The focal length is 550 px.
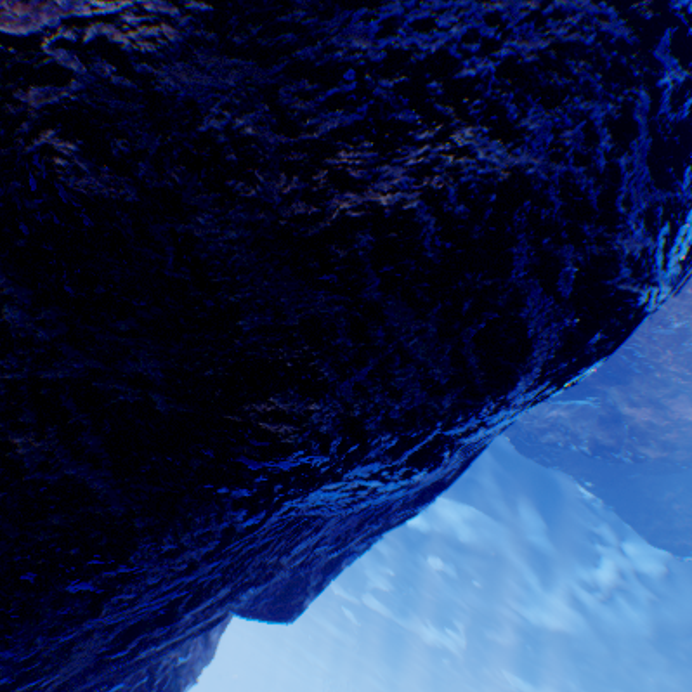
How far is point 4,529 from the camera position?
149 cm

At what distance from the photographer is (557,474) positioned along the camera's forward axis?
13.2 meters

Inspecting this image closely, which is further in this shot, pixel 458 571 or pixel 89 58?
pixel 458 571

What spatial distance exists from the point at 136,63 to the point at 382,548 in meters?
21.7

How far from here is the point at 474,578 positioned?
19119 mm

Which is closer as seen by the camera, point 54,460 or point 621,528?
point 54,460

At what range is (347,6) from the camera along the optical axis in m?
1.67

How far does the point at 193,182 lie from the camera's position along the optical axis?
1.55m

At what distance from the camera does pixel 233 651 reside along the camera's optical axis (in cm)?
6735

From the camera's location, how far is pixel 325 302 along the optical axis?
5.35ft

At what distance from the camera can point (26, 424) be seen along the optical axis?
1.51m

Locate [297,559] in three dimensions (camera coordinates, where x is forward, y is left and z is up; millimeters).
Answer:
(2857, 268, -1145)

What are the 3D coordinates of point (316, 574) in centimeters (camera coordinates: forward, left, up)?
(406, 24, -175)

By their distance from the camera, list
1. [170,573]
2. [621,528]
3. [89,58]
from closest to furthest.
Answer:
[89,58] < [170,573] < [621,528]

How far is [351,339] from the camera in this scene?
1650 mm

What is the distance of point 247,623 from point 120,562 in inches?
2092

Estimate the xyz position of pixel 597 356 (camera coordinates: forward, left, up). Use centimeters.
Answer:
(197, -84, -5)

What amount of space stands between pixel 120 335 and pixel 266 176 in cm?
62

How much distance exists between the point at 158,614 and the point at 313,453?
1049mm

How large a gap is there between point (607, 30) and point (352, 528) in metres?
2.46

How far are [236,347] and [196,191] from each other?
0.45 metres

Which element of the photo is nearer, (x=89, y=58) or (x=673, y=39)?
(x=89, y=58)

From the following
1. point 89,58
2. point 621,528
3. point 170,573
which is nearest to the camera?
point 89,58
